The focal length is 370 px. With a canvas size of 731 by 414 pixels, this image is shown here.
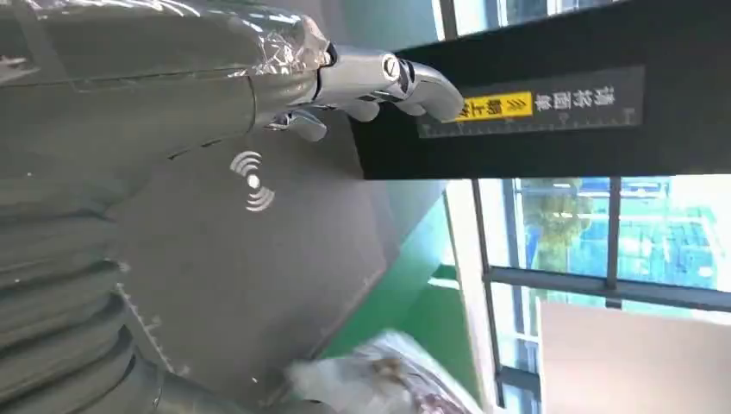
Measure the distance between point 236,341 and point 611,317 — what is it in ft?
8.924

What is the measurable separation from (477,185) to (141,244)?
2695 millimetres

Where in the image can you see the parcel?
(379, 379)

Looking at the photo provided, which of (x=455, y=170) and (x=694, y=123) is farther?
(x=455, y=170)

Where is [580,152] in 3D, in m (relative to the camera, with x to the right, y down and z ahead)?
(0.187, -0.051, 0.327)

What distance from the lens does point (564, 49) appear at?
301 millimetres

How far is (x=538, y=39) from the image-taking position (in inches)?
12.16

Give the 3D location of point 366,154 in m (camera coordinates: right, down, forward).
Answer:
(-0.006, -0.068, 0.462)

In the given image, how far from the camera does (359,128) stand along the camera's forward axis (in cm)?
45.3

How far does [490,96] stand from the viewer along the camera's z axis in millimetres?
349

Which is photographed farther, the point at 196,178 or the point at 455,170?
the point at 455,170

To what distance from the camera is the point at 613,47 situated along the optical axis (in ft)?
0.928

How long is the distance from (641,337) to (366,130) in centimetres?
269.5

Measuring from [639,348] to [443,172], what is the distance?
2.689m

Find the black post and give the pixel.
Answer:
(551, 112)

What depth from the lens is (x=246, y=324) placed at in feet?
1.069

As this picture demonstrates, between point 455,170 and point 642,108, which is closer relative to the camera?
point 642,108

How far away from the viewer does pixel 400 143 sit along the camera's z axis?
42.7 centimetres

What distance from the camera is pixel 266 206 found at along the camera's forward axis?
0.346m
